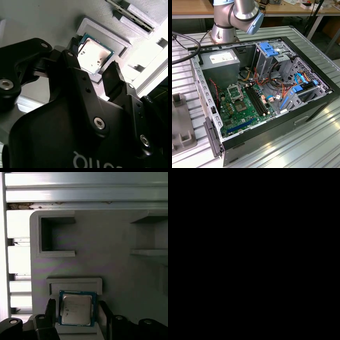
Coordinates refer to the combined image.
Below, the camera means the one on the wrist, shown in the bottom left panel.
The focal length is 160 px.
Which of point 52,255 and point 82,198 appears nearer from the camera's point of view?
point 52,255

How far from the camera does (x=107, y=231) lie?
0.17 meters

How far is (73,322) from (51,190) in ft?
0.47

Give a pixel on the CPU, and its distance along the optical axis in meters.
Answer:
(77, 310), 0.157 meters

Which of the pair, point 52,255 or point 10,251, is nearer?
point 52,255

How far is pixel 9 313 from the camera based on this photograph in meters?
0.17

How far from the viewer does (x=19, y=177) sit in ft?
0.54

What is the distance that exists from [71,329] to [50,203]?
14.1 centimetres

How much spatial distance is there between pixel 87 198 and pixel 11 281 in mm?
128

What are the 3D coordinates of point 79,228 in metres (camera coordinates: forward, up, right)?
(0.167, 0.030, -0.005)

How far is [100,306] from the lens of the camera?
141 millimetres

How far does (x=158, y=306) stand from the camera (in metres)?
0.18

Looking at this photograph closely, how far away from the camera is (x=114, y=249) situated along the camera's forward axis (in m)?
0.17

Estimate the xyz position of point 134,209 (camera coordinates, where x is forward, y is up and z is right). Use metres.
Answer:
(0.171, 0.050, 0.053)

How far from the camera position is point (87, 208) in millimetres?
177

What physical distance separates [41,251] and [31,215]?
5.6cm

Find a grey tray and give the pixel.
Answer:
(114,265)

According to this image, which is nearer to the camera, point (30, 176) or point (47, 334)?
point (47, 334)

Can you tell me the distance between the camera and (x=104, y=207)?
7.02 inches
